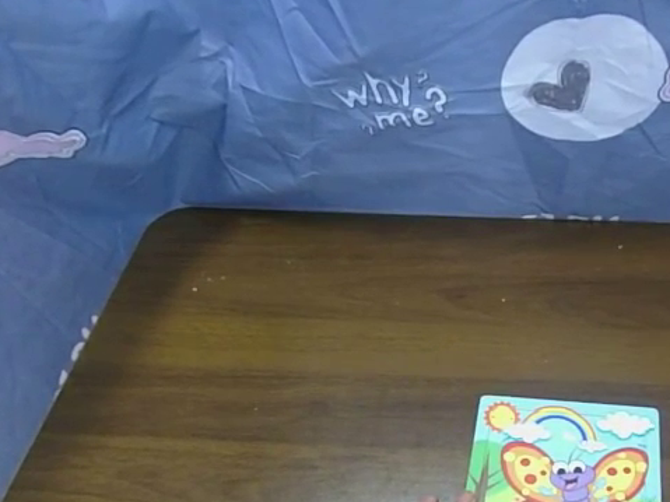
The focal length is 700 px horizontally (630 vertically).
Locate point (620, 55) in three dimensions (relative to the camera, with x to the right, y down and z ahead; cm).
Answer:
(20.5, -15.9, 50.3)

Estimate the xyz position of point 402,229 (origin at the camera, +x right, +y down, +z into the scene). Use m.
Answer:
(0.070, -0.024, 0.734)

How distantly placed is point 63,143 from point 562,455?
45.0 centimetres

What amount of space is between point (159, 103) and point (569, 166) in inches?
13.81

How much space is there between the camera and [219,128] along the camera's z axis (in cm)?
69.7

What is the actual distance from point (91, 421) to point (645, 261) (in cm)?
51.5

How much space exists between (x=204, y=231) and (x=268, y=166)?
0.13 metres

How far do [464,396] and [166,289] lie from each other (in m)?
0.32

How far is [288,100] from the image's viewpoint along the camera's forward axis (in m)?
0.61

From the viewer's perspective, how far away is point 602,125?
567 mm

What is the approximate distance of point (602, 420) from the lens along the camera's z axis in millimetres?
524

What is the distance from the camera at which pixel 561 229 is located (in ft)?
2.29

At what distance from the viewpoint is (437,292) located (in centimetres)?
66.0

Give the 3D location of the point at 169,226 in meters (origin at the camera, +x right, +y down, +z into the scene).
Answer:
(-0.160, -0.023, 0.798)

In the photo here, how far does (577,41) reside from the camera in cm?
50.1

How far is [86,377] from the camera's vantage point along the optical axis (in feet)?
2.18

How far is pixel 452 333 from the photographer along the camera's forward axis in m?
0.62
